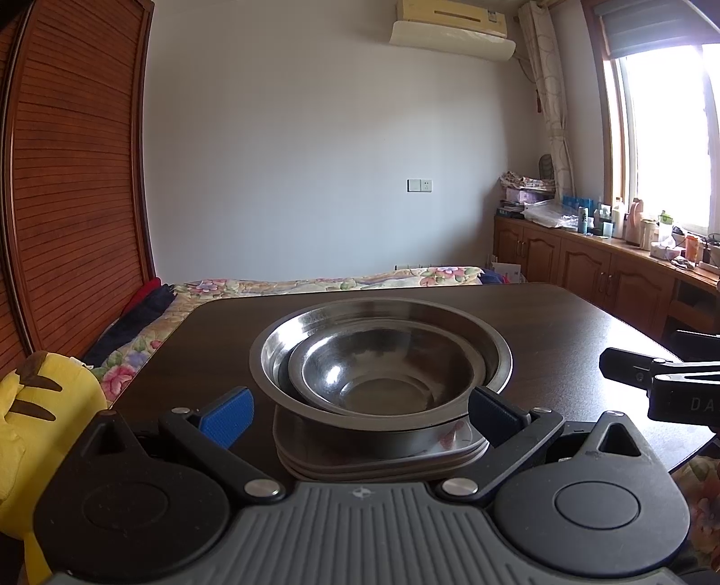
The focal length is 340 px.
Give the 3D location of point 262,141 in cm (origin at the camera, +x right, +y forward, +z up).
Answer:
(-66.9, 185.1, 110.0)

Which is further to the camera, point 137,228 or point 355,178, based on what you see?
point 355,178

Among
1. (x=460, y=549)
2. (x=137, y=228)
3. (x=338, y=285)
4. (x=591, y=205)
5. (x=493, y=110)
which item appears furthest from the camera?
(x=493, y=110)

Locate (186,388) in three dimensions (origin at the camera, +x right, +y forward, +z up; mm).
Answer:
(-179, 293, -72)

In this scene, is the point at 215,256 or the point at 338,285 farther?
the point at 215,256

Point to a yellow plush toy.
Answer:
(41,405)

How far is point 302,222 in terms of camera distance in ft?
6.84

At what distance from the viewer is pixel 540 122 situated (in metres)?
1.97

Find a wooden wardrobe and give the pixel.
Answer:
(68, 180)

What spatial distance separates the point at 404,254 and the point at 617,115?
1720mm

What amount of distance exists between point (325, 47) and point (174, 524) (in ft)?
7.91

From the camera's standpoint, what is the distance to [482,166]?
2.08 metres

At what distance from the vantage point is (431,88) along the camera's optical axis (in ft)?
6.06

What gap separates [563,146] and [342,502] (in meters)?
2.34

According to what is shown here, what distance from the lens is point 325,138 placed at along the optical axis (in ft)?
6.26

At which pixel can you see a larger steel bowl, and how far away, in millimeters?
(491, 347), 223 millimeters

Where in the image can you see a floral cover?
[315,284]

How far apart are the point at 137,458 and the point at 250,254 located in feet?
7.25

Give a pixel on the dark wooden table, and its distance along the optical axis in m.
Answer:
(563, 324), 0.430 m

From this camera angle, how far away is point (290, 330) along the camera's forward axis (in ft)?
0.83

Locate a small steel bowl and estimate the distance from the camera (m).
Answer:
[383,374], 0.280 m

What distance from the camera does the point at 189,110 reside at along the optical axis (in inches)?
66.01

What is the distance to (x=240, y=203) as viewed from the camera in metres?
1.98
